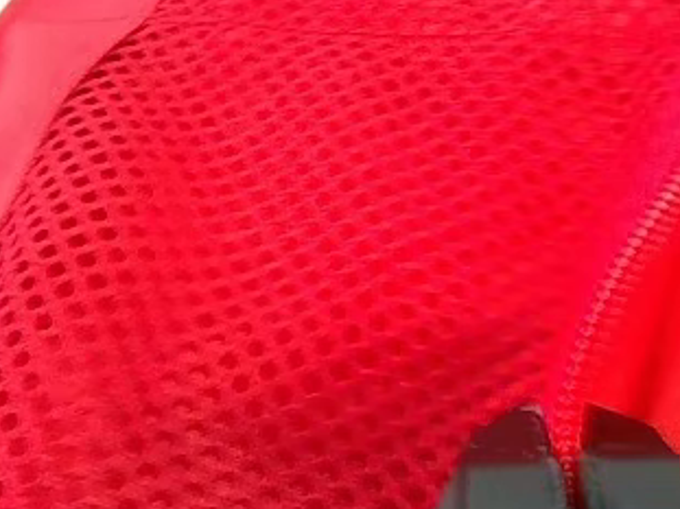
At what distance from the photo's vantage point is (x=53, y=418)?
11.9 centimetres

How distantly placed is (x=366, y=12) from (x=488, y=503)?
4.50 inches

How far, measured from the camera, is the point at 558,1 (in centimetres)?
15.3

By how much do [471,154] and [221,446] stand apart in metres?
0.059

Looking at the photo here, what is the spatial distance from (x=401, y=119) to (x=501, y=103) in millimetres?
17

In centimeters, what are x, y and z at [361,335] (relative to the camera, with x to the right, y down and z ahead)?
(0.3, 1.1, 12.1)

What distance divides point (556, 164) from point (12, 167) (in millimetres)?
90

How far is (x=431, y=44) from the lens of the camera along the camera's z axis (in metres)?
0.154

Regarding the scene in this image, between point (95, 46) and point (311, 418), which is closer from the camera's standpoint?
point (311, 418)

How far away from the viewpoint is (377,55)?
0.155 meters

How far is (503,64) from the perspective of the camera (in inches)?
5.79

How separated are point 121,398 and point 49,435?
0.033ft

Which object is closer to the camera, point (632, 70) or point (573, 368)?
point (573, 368)

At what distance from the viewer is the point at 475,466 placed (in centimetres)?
7.4

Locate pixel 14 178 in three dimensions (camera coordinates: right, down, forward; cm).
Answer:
(-5.3, -1.2, 15.3)

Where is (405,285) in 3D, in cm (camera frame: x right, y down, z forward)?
(1.0, 0.4, 12.4)

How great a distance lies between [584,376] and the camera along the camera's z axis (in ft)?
0.311

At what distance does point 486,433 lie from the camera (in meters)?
0.083

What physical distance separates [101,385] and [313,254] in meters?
0.035

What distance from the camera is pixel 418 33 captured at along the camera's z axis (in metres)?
0.156
